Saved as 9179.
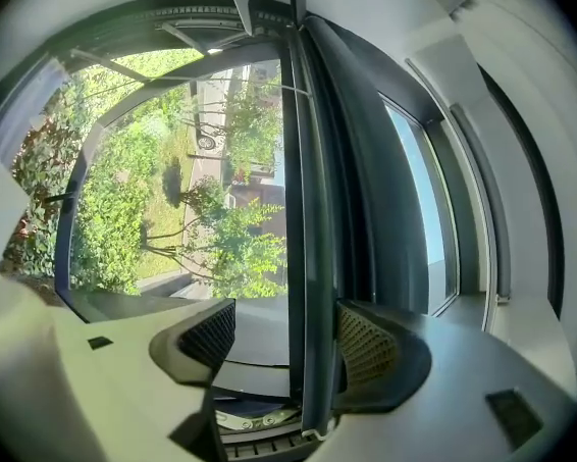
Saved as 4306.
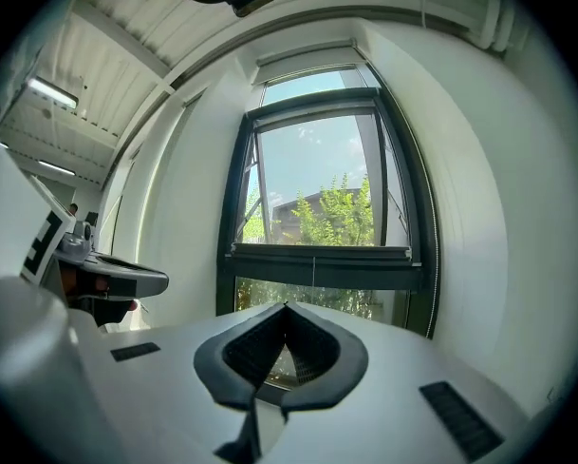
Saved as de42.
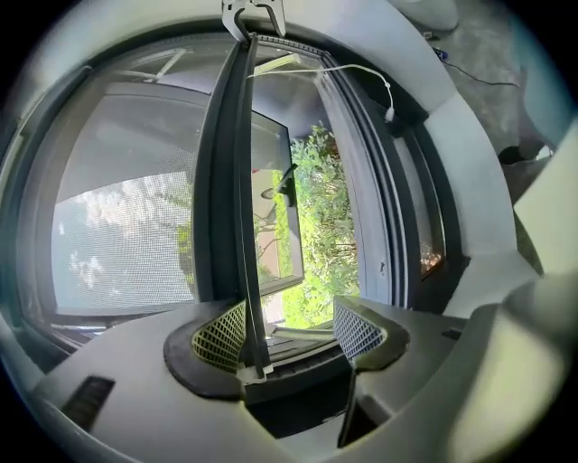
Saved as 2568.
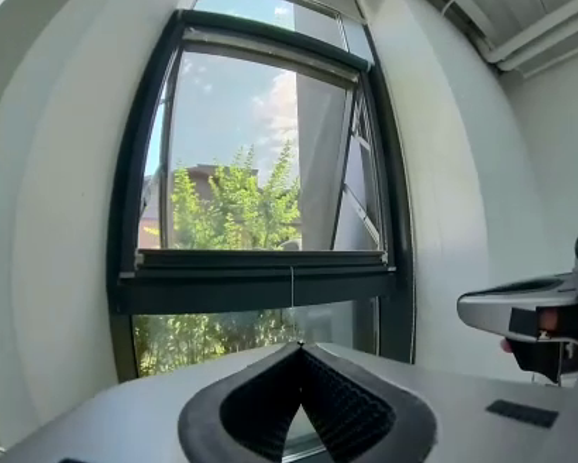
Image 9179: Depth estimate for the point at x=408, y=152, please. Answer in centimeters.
49.8
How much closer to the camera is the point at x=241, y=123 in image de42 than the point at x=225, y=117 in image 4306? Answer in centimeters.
41.9
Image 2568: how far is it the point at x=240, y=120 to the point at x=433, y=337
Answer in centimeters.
93.6
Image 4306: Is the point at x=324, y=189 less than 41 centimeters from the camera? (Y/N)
N
